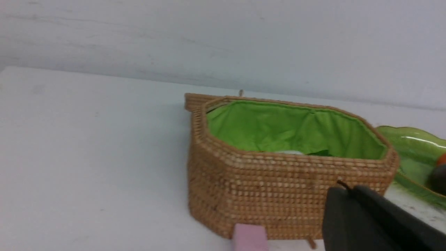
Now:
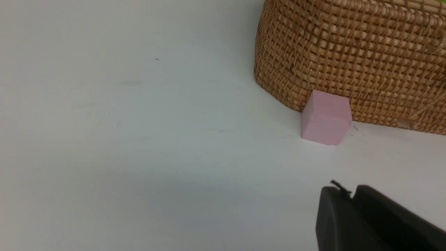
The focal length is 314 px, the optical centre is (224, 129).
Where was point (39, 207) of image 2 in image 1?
out of view
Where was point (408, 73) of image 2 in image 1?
[303, 203]
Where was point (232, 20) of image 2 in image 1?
[171, 151]
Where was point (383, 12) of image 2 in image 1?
[270, 168]
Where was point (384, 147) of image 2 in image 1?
out of view
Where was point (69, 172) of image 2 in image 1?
out of view
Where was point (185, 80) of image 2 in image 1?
[130, 226]
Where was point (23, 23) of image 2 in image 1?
out of view
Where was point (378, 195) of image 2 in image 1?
on the gripper
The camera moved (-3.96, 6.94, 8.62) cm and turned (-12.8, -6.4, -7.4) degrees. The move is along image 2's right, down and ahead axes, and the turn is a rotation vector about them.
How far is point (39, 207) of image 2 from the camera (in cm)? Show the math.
Match in image 1: out of view, so can't triangulate
Estimated depth: about 21.0 cm
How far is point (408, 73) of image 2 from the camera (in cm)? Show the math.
Match in image 1: (303, 203)
Lens distortion: small
Without the rotation = (303, 203) rotated by (12.8, 6.4, 7.4) degrees = (333, 145)
Shift in x = 333 - 408 = -75 px
Pixels from centre = 333 - 224 = 109 px
Depth = (focal length * move right - pixels from centre * move ahead) / shift = (314 * (-3.96) - 109 * 8.62) / (-75) = (-1243.44 - 939.58) / (-75) = -2183.02 / (-75) = 29.1 cm
